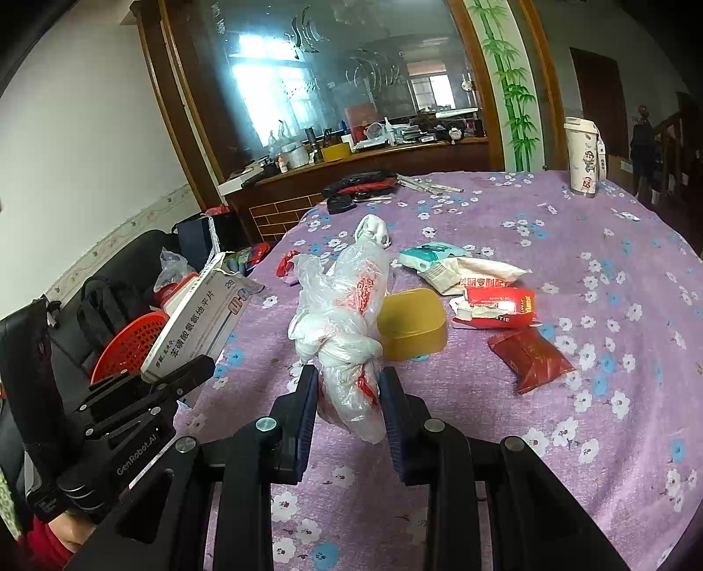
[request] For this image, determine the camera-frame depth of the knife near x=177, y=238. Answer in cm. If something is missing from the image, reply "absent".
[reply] absent
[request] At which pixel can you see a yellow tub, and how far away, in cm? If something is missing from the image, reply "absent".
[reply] x=413, y=325, 23.3 centimeters
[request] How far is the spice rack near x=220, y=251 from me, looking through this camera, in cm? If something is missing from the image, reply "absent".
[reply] absent
